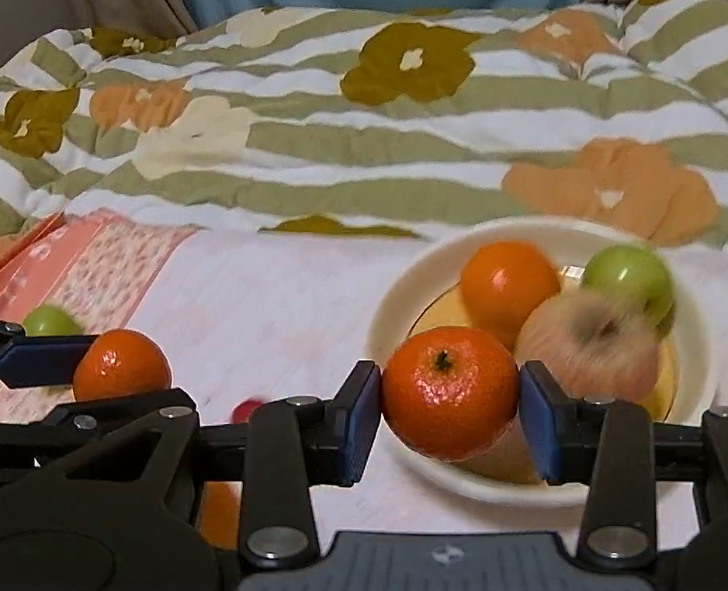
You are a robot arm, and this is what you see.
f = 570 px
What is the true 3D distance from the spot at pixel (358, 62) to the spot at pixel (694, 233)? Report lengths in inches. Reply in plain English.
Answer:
Measured in 3D, the distance from the spot at pixel (358, 62) to the spot at pixel (694, 233) is 27.3 inches.
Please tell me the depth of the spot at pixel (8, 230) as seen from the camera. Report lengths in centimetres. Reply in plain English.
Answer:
From the lens, the spot at pixel (8, 230) is about 93.4 centimetres away.
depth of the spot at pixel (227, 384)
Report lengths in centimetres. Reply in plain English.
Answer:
The estimated depth of the spot at pixel (227, 384) from the camera is 36.8 centimetres.
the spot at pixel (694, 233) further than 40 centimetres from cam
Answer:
Yep.
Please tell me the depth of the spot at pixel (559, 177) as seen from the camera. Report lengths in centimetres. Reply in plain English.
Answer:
The spot at pixel (559, 177) lies at roughly 73.0 centimetres from the camera.
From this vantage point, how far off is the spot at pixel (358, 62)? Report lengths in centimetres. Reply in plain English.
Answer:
The distance from the camera to the spot at pixel (358, 62) is 103.3 centimetres.
